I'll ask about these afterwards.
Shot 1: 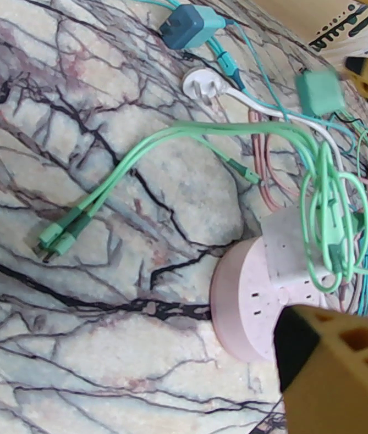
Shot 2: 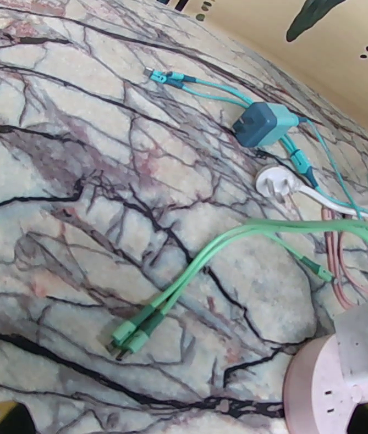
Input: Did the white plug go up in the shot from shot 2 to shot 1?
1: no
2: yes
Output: 2: yes
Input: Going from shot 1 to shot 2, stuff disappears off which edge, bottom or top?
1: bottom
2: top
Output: 1: bottom
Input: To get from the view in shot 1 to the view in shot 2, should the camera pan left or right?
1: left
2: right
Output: 1: left
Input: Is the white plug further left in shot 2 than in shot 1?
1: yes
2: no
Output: 2: no
